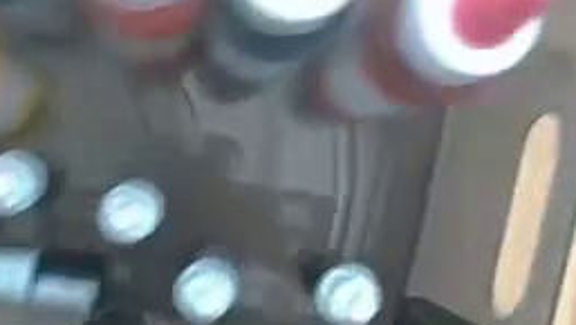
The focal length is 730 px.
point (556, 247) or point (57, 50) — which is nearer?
point (57, 50)

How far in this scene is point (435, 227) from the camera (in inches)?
10.88

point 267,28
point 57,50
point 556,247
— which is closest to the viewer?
point 267,28

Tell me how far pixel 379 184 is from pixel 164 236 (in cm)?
8.1

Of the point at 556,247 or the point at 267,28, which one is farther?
the point at 556,247

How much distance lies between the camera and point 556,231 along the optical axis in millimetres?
285

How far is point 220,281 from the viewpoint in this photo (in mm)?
231

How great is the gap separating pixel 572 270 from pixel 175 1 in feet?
0.629

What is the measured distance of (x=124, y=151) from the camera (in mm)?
256

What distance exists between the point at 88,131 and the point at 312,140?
0.081m

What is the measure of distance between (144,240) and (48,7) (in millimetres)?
92

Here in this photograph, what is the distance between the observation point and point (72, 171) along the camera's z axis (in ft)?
0.829

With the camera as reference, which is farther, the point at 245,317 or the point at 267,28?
the point at 245,317

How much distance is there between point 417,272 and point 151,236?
3.92 inches

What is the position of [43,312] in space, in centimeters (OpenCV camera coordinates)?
(-8.9, 5.4, 25.2)

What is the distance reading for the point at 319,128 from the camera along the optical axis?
0.882 feet

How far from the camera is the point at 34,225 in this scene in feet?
0.820

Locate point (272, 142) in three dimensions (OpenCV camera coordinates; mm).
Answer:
(-7, -7, 266)

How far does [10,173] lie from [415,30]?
0.118 metres

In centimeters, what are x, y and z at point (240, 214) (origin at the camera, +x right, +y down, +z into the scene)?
(-1.8, 1.9, 26.4)

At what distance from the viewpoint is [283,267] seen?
266 millimetres

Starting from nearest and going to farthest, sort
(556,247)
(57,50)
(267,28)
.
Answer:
(267,28) → (57,50) → (556,247)

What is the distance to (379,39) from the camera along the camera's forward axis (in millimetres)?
194
